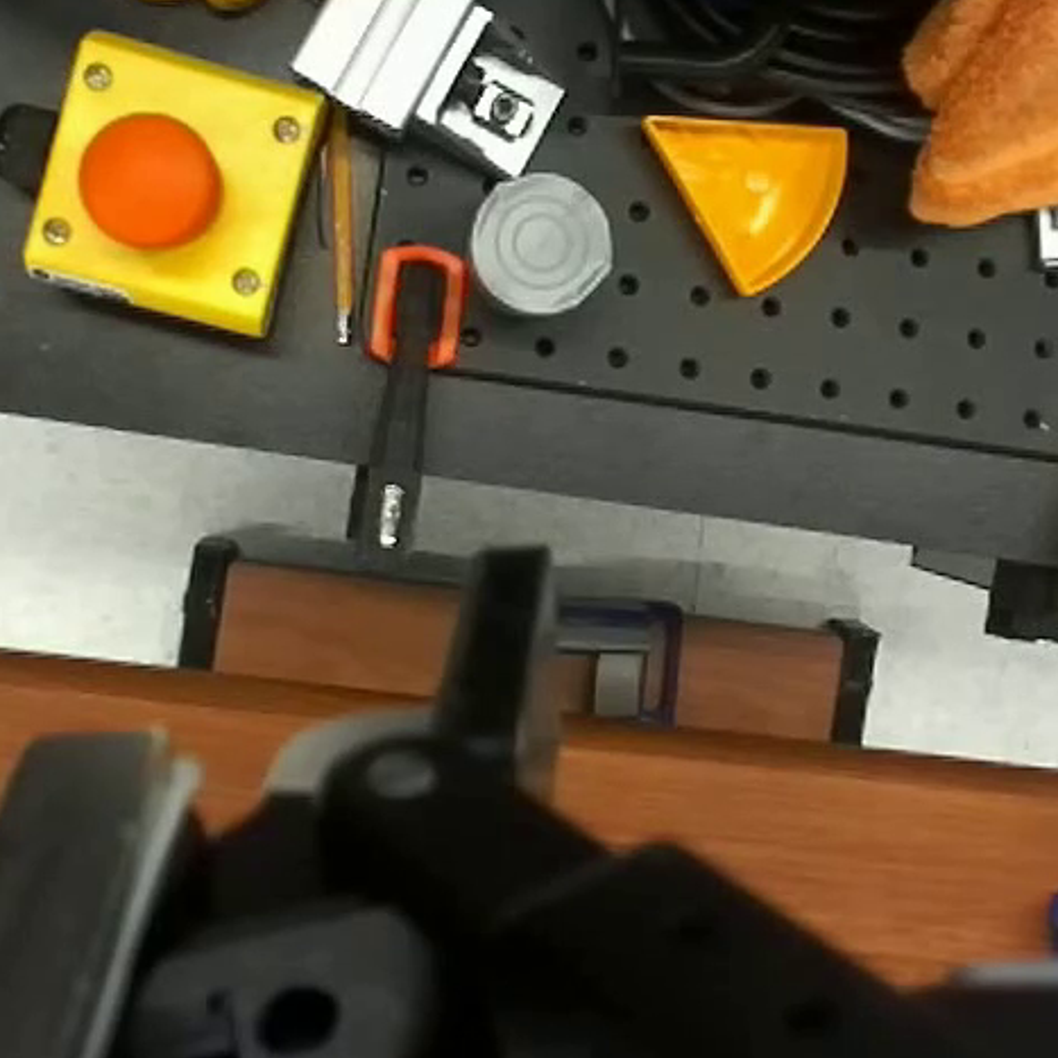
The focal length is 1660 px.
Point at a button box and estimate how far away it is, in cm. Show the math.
Location: (175, 195)
Edges: (50, 151), (293, 216)
Span in pixels = sqrt((293 - 50)^2 + (216 - 151)^2) = 252 px
Actual span: about 8.3 cm
Distance from the camera = focal length * actual span / span in pixels = 1660 * 8.3 / 252 = 54.7 cm
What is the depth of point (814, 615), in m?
1.40
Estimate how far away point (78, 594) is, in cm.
128.0
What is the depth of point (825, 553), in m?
1.39
